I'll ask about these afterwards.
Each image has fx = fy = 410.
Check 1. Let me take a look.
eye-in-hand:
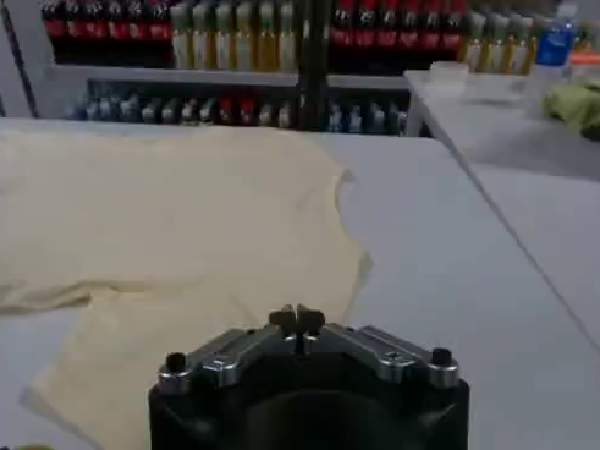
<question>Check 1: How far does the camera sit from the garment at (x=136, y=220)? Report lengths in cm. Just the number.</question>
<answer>45.9</answer>
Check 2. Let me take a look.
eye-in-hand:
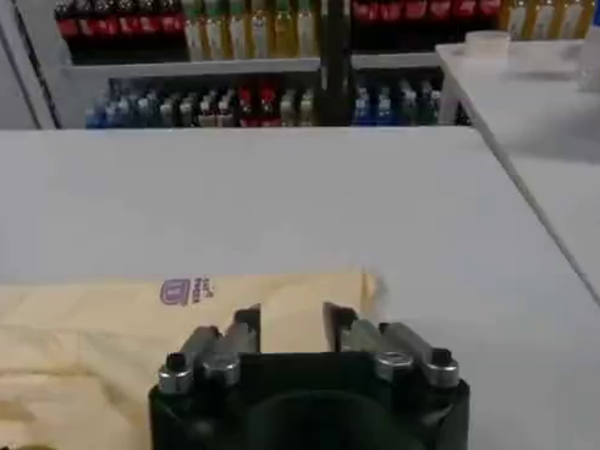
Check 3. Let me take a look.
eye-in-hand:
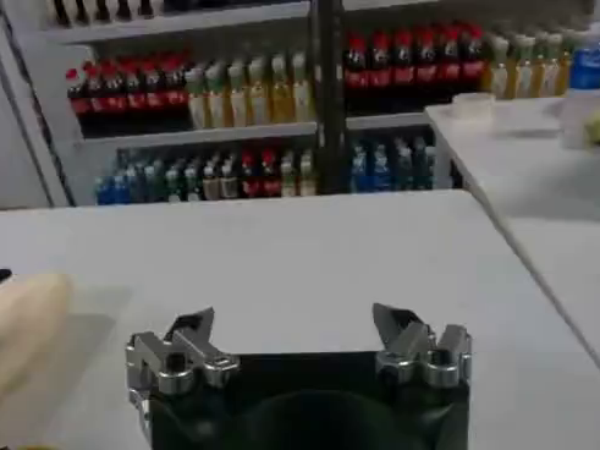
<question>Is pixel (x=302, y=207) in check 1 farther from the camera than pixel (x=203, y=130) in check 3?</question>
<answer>no</answer>
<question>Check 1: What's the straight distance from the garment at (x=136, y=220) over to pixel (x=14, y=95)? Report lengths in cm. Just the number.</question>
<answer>210.5</answer>
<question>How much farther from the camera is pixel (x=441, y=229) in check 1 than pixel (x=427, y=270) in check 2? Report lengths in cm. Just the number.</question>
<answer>11.6</answer>
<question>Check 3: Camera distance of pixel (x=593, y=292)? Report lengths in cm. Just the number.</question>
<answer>41.6</answer>
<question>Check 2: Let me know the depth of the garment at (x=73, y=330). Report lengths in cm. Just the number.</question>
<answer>31.5</answer>
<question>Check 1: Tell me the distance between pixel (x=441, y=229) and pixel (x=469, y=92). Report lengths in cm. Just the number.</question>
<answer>71.5</answer>
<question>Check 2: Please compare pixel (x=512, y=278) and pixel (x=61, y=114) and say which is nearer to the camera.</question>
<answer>pixel (x=512, y=278)</answer>
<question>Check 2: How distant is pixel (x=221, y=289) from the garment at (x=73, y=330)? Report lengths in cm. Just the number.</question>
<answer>12.2</answer>
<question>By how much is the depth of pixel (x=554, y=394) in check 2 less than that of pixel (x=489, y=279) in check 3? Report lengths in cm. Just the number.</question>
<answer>18.6</answer>
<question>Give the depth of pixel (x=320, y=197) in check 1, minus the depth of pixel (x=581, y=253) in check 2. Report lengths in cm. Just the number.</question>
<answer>15.1</answer>
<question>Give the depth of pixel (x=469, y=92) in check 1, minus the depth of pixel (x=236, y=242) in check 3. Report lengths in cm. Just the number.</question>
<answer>48.6</answer>
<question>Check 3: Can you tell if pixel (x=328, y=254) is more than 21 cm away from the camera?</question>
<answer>yes</answer>
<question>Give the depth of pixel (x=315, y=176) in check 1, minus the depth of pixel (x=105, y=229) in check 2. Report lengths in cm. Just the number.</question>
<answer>14.7</answer>
